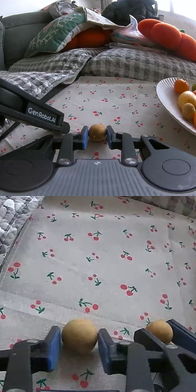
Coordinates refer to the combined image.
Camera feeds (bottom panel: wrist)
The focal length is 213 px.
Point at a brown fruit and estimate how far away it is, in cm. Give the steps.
Pixel: (79, 336)
Endpoints: (79, 318), (79, 354)
Size in the image = 354 - 318 = 36 px
Real size ≈ 2.6 cm
Distance = focal length * real size / size in the image = 213 * 2.6 / 36 = 15.4 cm
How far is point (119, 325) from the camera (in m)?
0.18
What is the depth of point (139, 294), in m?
0.21
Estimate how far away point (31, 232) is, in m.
0.23
